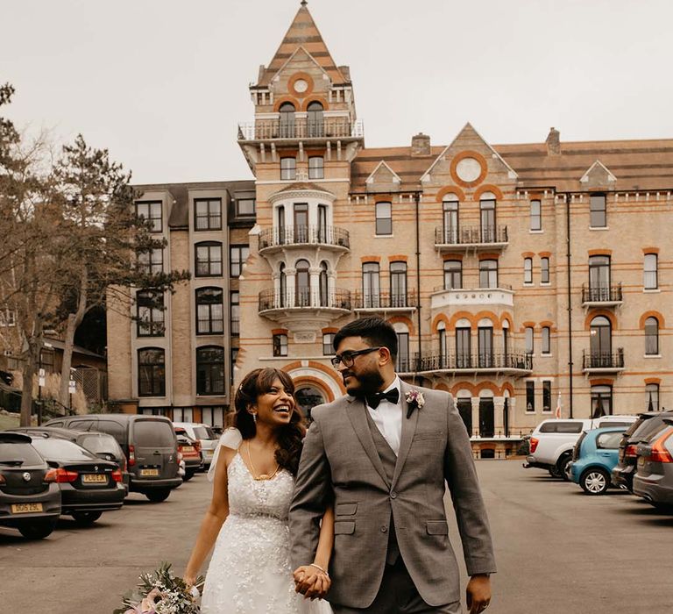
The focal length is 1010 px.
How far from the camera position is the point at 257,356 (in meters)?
54.8

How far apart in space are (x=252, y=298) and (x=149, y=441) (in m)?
33.2

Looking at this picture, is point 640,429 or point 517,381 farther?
point 517,381

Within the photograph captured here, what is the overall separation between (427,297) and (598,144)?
1324cm

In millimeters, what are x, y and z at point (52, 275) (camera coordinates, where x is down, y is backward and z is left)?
(-1085, -35281, 9918)

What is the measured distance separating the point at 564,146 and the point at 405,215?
396 inches

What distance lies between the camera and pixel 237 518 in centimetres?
566

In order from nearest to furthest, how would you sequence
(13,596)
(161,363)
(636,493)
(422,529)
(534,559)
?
(422,529) < (13,596) < (534,559) < (636,493) < (161,363)

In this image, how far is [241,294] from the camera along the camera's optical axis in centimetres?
5478

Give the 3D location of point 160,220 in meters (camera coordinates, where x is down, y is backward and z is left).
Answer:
(-5.43, -63.69, 11.06)

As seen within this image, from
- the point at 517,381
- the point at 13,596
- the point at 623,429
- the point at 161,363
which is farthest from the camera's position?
the point at 161,363

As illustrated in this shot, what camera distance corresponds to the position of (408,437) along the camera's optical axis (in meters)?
4.54

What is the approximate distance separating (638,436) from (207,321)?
157 feet

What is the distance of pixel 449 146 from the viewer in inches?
2140

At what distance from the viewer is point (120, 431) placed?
2202 centimetres

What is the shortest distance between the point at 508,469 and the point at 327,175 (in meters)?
22.1

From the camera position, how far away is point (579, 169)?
55125 mm

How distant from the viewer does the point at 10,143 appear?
32625mm

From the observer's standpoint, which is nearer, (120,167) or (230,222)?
(120,167)

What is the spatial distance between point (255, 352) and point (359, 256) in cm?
765

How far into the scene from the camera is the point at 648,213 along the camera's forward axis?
2116 inches

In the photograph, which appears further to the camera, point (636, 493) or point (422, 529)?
point (636, 493)

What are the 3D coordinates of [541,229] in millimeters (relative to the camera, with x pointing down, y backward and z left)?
(-4145, -54062, -10936)
